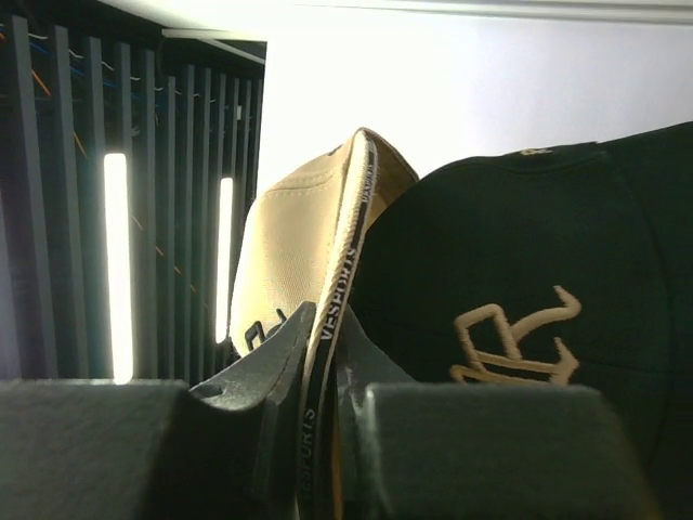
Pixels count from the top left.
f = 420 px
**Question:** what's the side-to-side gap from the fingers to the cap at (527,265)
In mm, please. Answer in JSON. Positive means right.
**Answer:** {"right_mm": 76}

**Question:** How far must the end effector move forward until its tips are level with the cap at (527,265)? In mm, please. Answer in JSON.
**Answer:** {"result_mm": 18}

